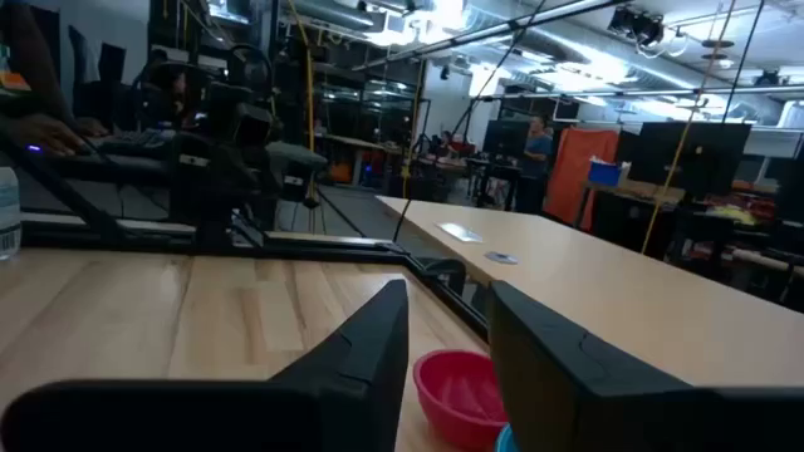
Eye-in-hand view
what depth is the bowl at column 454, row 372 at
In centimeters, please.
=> 43.3 cm
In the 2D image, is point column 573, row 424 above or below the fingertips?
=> below
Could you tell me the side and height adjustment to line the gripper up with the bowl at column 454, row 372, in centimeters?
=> 4.2 cm right; 24.0 cm down
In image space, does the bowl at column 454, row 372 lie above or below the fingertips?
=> below
